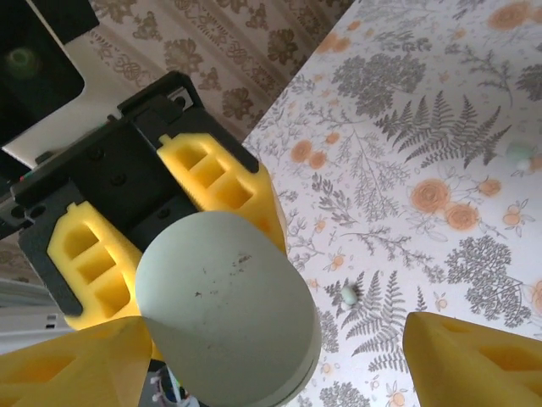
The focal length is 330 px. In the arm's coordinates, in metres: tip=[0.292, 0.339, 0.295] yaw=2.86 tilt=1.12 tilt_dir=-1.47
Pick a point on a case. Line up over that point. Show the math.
Case: at (224, 309)
Going straight down, the gripper lands at: (277, 329)
Gap right in the picture: about -0.002 m
Gap up in the picture: about 0.002 m
Picture right, in the arm's axes = (cos(yaw), sin(yaw)) = (cos(2.86), sin(2.86)) = (-0.961, 0.278)
Picture up, in the arm's axes = (-sin(yaw), cos(yaw)) = (-0.278, -0.961)
Move = gap right * picture right + gap up * picture up = -0.002 * (-0.961, 0.278) + 0.002 * (-0.278, -0.961) = (0.001, -0.002) m
New position = tip + move = (0.292, 0.339) + (0.001, -0.002) = (0.293, 0.337) m
Distance to move = sqrt(0.001^2 + (-0.002)^2) = 0.002 m
Lined up before moving (within 0.02 m)? 0.002 < 0.02, so yes
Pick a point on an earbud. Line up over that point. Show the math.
Earbud: at (348, 295)
Going straight down, the gripper lands at: (277, 329)
Gap right in the picture: about -0.100 m (as if seen from straight overhead; perspective puts the point's pixel right of the landing spot)
Gap up in the picture: about 0.087 m
Picture right, in the arm's axes = (cos(yaw), sin(yaw)) = (cos(2.86), sin(2.86)) = (-0.961, 0.278)
Picture up, in the arm's axes = (-sin(yaw), cos(yaw)) = (-0.278, -0.961)
Move = gap right * picture right + gap up * picture up = -0.100 * (-0.961, 0.278) + 0.087 * (-0.278, -0.961) = (0.072, -0.111) m
New position = tip + move = (0.292, 0.339) + (0.072, -0.111) = (0.364, 0.228) m
Distance to move = sqrt(0.072^2 + (-0.111)^2) = 0.132 m
Lined up before moving (within 0.02 m)? 0.132 >= 0.02, so no
